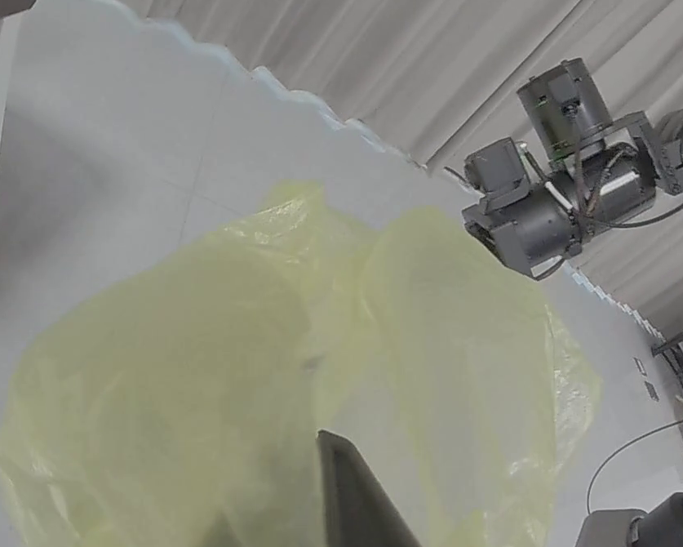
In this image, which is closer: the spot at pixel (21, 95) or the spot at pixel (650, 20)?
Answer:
The spot at pixel (21, 95).
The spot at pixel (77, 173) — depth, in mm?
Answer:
699 millimeters.
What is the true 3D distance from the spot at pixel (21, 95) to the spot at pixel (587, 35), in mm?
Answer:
1790 millimeters.
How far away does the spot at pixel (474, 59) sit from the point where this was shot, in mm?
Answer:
1363 millimeters.
